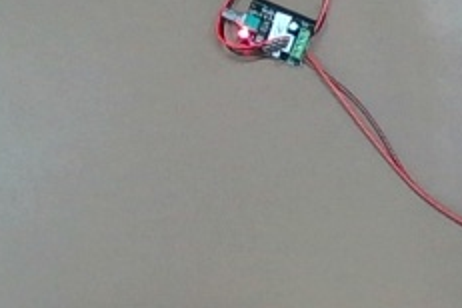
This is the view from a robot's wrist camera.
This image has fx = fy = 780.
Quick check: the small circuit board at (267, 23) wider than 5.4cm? No
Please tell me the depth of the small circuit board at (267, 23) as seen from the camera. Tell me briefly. About 55.0cm from the camera.
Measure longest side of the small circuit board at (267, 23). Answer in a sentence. It's about 5.0cm long.
